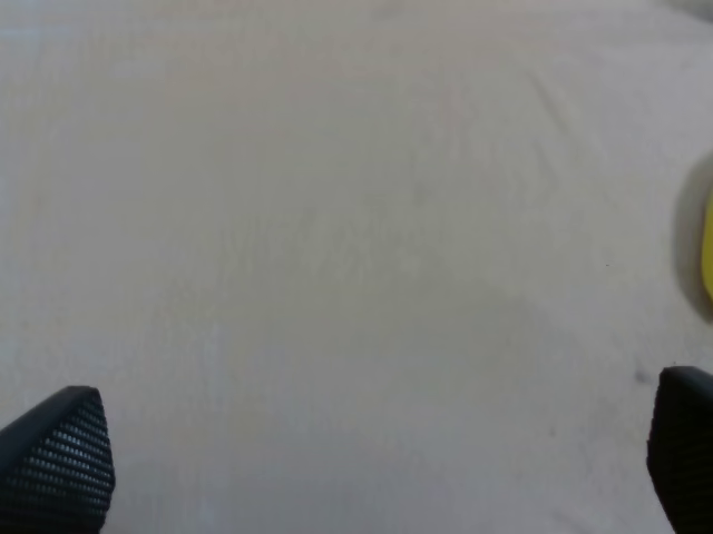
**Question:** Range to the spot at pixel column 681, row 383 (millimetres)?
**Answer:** 110 mm

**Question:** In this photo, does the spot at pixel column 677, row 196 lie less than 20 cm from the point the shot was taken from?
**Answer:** no

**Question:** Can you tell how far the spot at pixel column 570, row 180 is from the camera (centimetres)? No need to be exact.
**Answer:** 48 cm

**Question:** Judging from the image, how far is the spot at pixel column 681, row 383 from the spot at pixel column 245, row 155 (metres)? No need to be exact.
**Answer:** 0.41 m

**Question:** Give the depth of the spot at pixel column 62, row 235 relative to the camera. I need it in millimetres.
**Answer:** 439 mm

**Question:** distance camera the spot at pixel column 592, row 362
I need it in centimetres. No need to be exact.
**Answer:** 40 cm

